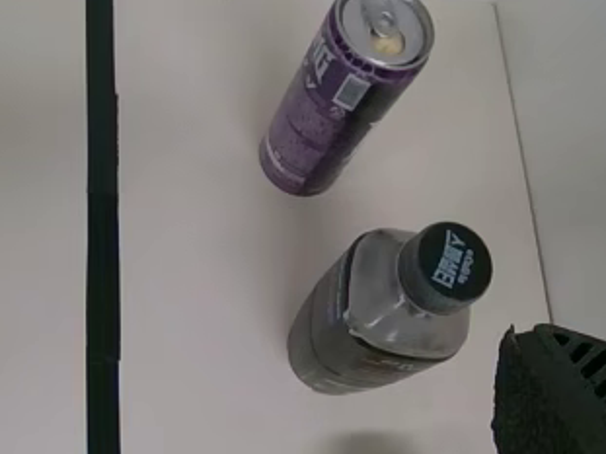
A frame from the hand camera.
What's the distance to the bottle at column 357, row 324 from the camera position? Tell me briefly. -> 37.0 centimeters.
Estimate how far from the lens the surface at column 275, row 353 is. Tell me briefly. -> 47.4 centimeters or so.
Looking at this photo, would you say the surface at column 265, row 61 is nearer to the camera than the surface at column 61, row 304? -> no
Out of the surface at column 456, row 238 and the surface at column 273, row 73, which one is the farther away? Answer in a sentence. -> The surface at column 273, row 73 lies farther out.
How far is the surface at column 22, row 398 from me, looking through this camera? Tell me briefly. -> Maybe 41.9 centimeters.
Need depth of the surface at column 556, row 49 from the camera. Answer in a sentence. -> The camera is 56.6 centimeters from the surface at column 556, row 49.
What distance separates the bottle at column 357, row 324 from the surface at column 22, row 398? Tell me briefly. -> Estimated: 19.6 centimeters.
